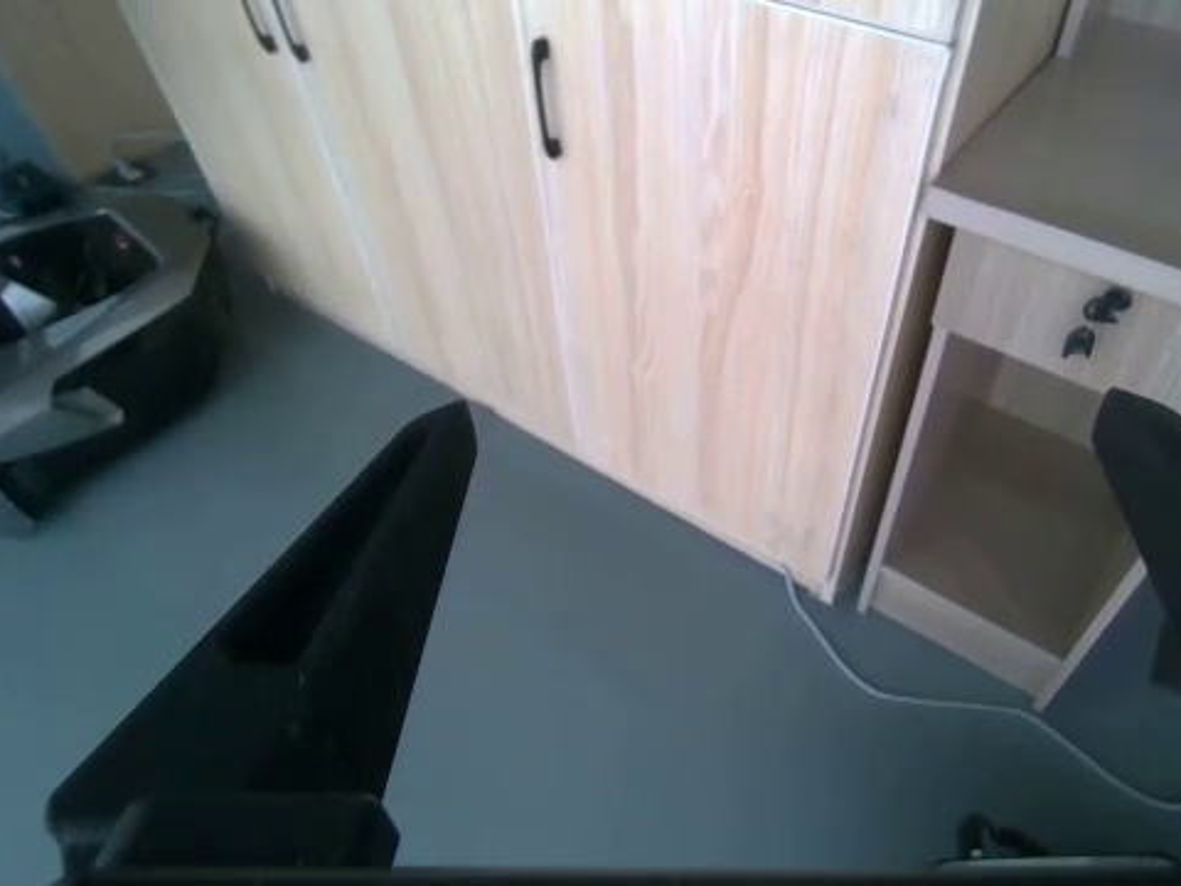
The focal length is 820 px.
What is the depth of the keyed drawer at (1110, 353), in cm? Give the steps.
Actual size ~ 8.7 cm
Edges: (1097, 389), (1135, 293)
Size in pixels = sqrt((1135 - 1097)**2 + (389 - 293)**2) = 103 px
Depth = focal length * actual size / size in pixels = 820 * 8.7 / 103 = 69.3 cm
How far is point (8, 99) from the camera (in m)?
1.649
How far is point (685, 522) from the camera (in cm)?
120.9
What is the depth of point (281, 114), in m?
1.084
